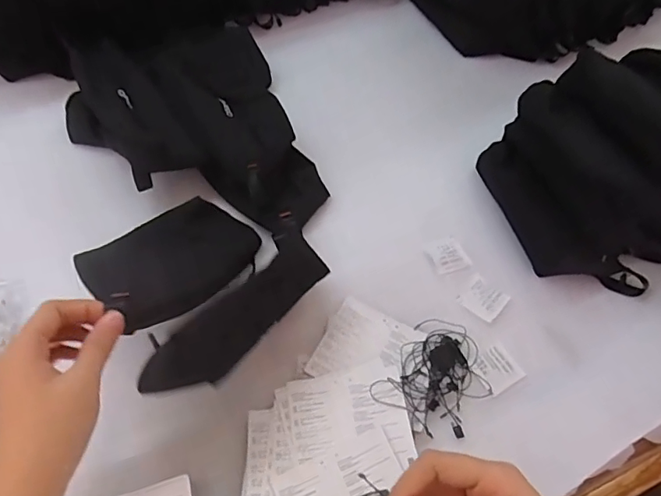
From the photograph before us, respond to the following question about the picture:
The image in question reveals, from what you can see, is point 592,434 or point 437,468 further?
point 592,434

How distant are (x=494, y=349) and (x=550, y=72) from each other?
0.410 metres

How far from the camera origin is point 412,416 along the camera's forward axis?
17.43 inches

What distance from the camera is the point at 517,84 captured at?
0.644m

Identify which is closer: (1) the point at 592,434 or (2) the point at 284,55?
(1) the point at 592,434

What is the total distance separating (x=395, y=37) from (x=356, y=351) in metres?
0.454

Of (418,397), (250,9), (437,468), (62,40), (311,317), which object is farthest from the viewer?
(250,9)

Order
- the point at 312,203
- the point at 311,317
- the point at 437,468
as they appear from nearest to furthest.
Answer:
the point at 437,468 → the point at 311,317 → the point at 312,203

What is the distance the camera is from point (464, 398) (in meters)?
0.459

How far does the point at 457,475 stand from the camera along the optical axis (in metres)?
0.280

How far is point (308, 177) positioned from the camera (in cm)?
57.8

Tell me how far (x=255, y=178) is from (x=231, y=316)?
17.5cm

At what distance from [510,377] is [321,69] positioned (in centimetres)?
44.4

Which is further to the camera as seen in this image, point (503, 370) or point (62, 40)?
point (62, 40)

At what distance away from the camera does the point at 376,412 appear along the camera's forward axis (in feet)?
1.441

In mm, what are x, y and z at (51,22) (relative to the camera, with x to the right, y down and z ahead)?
(-350, -282, 642)

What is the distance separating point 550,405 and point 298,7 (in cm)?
62.8

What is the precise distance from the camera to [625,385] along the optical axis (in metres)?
0.479

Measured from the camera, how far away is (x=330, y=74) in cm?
67.4

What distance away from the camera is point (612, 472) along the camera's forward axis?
437mm

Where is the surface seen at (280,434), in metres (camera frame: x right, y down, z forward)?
(-0.042, 0.157, 0.432)

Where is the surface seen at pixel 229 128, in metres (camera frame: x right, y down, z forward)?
(-0.108, -0.128, 0.551)

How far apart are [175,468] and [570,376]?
0.367 metres
